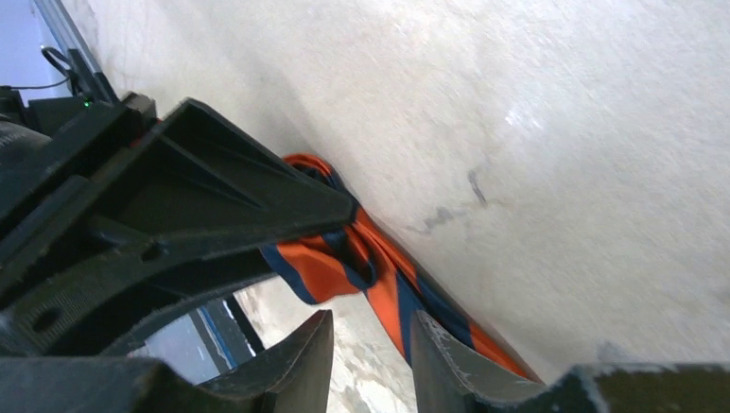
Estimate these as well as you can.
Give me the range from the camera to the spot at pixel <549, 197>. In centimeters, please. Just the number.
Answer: 11.7
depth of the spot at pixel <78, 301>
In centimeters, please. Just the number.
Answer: 12.1
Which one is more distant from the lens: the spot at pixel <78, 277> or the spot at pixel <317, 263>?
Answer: spot at pixel <317, 263>
